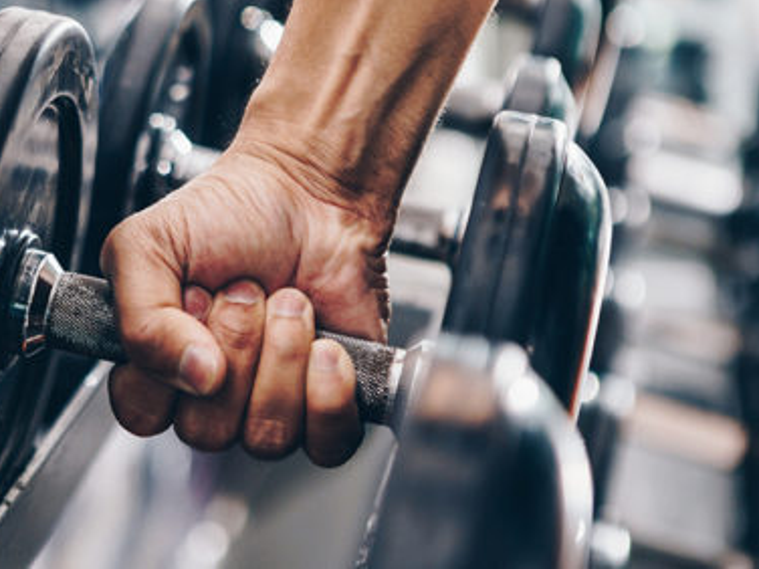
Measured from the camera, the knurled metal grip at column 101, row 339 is 635mm away.
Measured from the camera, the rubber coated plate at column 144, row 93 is 774mm away.
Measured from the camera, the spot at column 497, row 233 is 588mm away.
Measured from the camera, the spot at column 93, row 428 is 774mm away.
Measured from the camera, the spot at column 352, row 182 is 710mm away.
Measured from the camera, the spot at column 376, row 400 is 622mm away.
